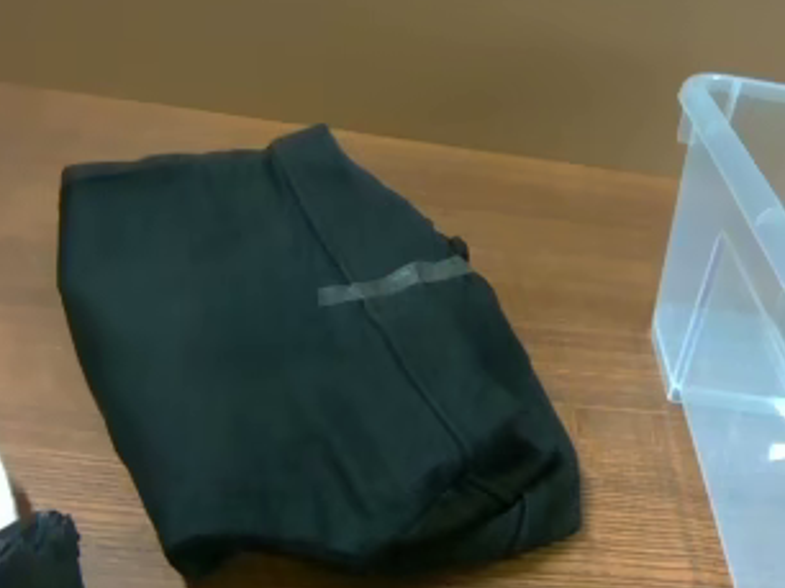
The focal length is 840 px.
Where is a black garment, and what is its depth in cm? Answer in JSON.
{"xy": [337, 427], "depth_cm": 29.7}
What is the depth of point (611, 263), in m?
0.509
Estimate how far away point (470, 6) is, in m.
0.565
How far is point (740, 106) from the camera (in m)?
0.398
